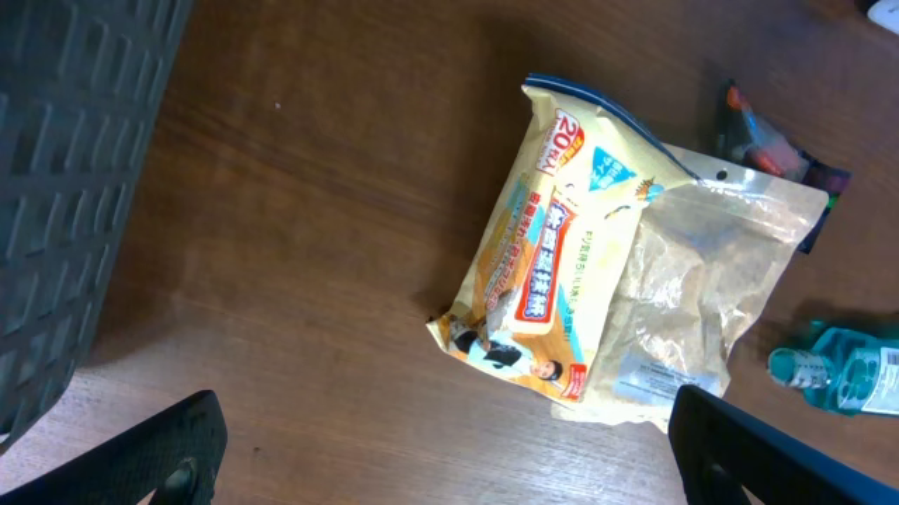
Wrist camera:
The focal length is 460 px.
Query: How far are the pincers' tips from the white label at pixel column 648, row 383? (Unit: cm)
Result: 30.5
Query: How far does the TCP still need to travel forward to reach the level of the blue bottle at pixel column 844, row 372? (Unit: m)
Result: 0.217
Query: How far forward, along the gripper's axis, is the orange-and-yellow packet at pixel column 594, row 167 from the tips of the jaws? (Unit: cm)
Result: 21.8
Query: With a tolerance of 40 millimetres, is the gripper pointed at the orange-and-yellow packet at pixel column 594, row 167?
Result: no
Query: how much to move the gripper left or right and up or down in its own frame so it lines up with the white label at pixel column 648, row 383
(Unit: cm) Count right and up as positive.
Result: [15.2, -17.3]
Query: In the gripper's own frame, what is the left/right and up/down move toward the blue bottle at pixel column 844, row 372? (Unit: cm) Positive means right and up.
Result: [32.0, -17.7]
